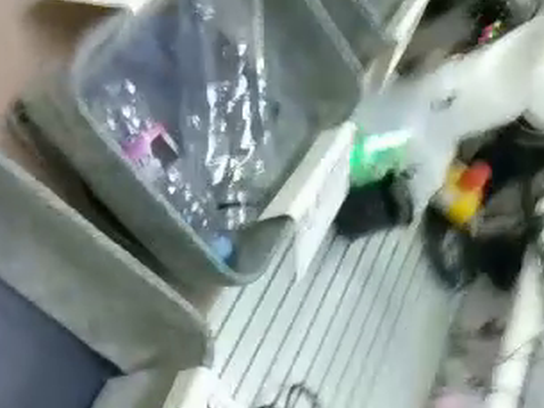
<question>Which object, the spot at 84,159 or the spot at 157,113, has more distance to the camera?</question>
<answer>the spot at 157,113</answer>
<question>Which object, the spot at 134,145 or the spot at 279,15, has more distance to the camera?</question>
<answer>the spot at 279,15</answer>
<question>Which object, the spot at 211,75 or the spot at 412,366, has more distance to the camera?</question>
<answer>the spot at 412,366</answer>
<question>How far does the spot at 230,216 lie from the point of view of this shot?</question>
<answer>558 millimeters</answer>
<question>Give the 3D distance separating the spot at 279,15 and the spot at 84,159.</question>
<answer>268 millimeters</answer>
<question>Estimate the true distance between the spot at 412,366 and the spot at 157,113.</question>
<answer>657 millimeters</answer>
<question>what's the real distance the spot at 230,216 to the spot at 134,145</question>
<answer>111 millimeters</answer>
